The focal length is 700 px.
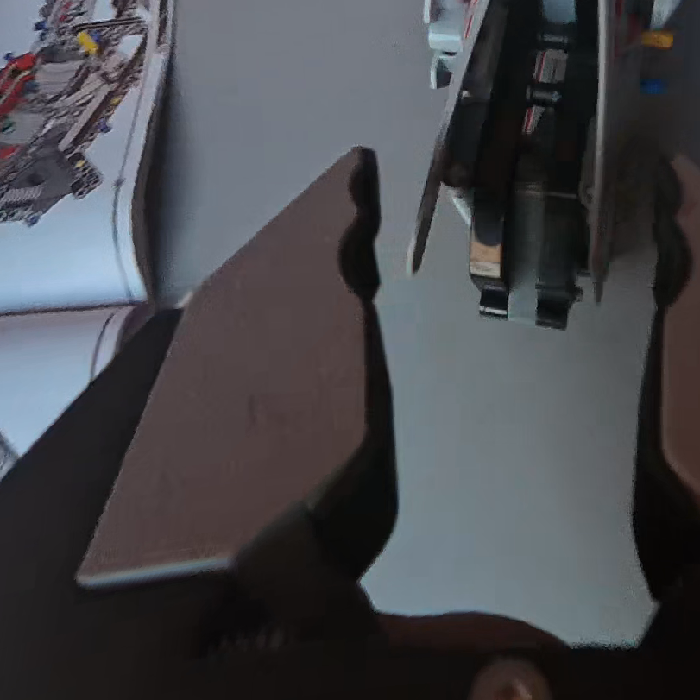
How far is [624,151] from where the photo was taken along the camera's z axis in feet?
0.656

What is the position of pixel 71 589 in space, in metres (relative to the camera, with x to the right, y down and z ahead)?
(-0.022, 0.019, 0.073)

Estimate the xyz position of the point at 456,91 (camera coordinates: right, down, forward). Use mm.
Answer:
(23, -55, 138)

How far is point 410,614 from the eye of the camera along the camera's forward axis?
216 millimetres

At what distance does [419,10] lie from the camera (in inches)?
8.92

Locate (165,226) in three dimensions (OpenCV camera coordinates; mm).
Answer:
(-58, -44, 253)

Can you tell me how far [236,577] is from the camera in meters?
0.071

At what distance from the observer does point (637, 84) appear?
0.552 ft

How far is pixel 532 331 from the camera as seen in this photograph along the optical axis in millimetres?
207

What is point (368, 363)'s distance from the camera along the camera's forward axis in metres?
0.087

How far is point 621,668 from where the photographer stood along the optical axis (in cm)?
5.4

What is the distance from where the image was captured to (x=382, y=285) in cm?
10.4
